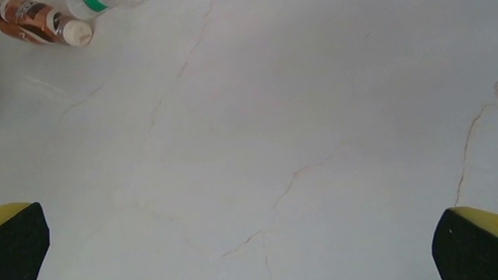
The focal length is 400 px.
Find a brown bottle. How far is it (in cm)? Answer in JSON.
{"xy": [30, 21], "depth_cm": 51.8}
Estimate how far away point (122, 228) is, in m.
0.363
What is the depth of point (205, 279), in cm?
29.8
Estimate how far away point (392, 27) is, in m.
0.290
